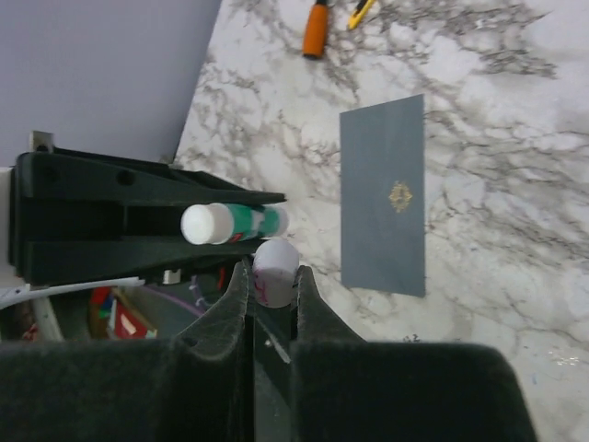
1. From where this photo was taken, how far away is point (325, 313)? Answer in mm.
91 millimeters
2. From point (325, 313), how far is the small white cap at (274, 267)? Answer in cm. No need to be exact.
5 centimeters
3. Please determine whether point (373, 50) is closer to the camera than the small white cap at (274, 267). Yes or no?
no
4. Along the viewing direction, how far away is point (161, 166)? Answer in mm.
231 millimeters
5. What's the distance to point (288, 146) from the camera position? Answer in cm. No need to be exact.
53 centimeters
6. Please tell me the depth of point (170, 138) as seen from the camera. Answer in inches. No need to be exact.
31 inches
